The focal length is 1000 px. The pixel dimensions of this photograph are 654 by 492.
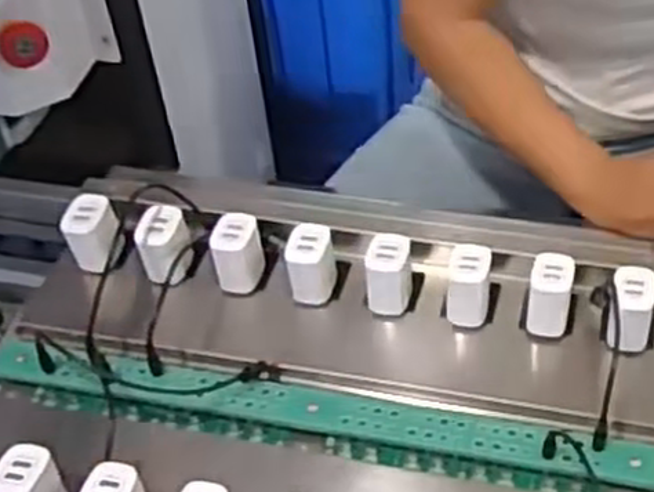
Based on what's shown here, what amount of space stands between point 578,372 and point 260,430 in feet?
0.82

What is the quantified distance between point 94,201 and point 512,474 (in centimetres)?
38.0

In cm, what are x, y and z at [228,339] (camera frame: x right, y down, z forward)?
(-7.9, 7.5, 81.1)

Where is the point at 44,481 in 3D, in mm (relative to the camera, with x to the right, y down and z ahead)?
(-175, 146, 632)

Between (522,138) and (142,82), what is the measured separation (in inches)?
14.60

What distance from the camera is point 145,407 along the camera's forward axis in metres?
0.73

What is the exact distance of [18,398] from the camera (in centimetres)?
73.7

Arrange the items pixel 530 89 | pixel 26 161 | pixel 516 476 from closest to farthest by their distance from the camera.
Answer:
pixel 516 476 → pixel 530 89 → pixel 26 161

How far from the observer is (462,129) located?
1.06m

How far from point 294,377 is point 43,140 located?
0.38m

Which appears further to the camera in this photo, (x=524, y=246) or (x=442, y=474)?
(x=524, y=246)

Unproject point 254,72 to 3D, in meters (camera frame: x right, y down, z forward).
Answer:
(-0.087, -0.209, 1.249)

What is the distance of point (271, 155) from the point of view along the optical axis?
4.366 ft

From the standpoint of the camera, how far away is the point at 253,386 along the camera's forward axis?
27.62 inches

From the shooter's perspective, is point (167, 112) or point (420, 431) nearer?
point (420, 431)

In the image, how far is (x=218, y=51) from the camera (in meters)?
1.14

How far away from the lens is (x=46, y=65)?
0.90 meters

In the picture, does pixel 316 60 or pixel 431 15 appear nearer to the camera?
pixel 431 15

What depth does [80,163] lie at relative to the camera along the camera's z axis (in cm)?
99.6

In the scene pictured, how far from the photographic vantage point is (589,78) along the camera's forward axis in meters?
0.92

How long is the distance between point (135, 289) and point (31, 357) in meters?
0.11

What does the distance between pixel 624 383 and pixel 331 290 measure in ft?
0.76

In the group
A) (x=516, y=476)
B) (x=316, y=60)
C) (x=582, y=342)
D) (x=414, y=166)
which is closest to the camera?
(x=516, y=476)
